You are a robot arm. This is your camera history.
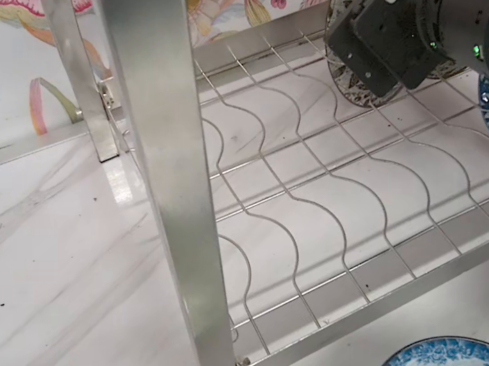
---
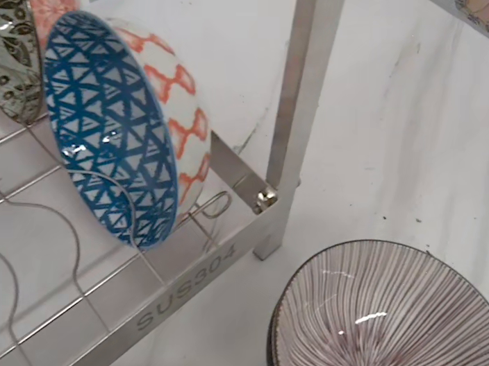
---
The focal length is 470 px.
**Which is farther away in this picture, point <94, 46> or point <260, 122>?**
Point <260, 122>.

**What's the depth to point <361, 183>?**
36 cm.

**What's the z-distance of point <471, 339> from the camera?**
23 cm.

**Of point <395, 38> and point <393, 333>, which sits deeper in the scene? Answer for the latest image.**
Point <395, 38>.

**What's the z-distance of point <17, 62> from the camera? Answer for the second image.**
35 cm.

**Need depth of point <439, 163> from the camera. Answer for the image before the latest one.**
39 cm.

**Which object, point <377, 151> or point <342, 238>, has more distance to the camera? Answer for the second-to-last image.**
Point <377, 151>.

